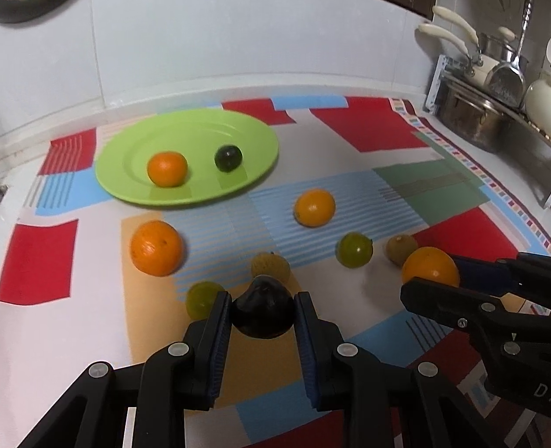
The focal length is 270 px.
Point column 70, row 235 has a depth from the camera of 204 mm.
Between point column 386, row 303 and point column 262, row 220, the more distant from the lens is point column 262, row 220.
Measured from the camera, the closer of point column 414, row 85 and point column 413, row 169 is point column 413, row 169.
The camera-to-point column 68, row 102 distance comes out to 296 mm.
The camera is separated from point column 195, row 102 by 385 mm.
